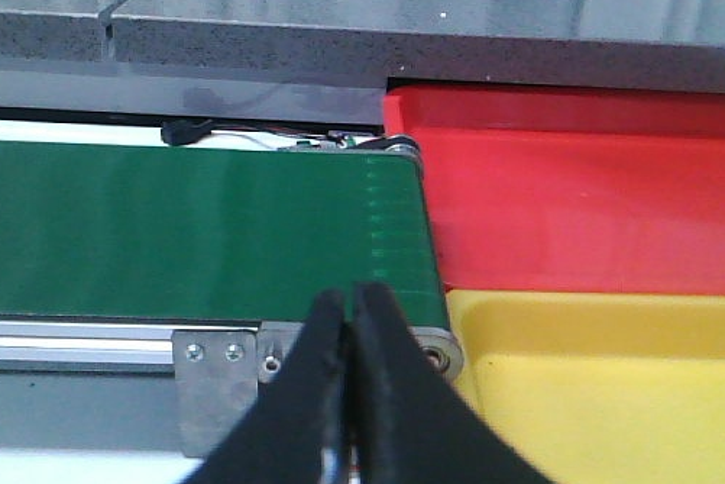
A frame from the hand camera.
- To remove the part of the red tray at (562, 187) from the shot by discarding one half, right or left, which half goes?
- Right
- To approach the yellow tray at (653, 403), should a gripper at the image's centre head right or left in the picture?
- Right
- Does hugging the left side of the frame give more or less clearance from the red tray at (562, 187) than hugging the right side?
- More
